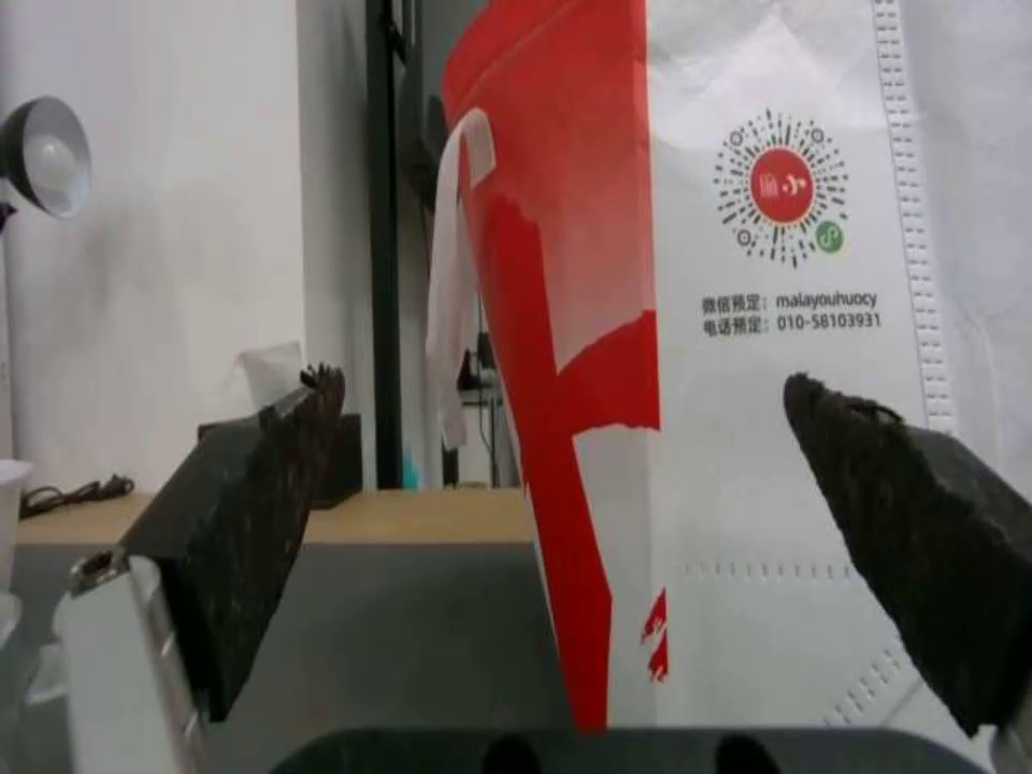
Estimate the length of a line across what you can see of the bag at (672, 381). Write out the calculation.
Physical size ≈ 16.9 cm
Edge pixels: (505, 394), (944, 361)
Size in the image = √((944 - 505)² + (394 - 361)²) = 440 px
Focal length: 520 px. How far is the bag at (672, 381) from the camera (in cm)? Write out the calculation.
Depth = focal length · physical size / size in the image = 520 · 16.9 / 440 = 20.0 cm
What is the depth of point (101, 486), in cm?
85.9
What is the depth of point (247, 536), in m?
0.08
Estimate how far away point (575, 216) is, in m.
0.21
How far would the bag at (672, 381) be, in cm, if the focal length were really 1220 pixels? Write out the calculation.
Depth = focal length · physical size / size in the image = 1220 · 16.9 / 440 = 46.9 cm
